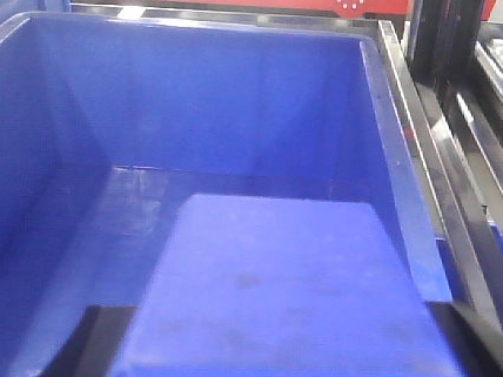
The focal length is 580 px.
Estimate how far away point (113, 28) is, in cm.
57.1
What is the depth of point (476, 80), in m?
0.877
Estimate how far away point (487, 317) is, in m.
0.476
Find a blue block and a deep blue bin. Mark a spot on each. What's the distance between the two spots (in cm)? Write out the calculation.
Blue block: pixel (286, 359), depth ≈ 7.0 cm
Deep blue bin: pixel (53, 152), depth ≈ 62.3 cm
Offset across the image ≈ 24.1 cm
Depth offset = 62.3 − 7.0 = 55.3 cm
Straight-line distance = √(offset across the image² + depth offset²) = √(24.1² + 55.3²) = 60.3 cm
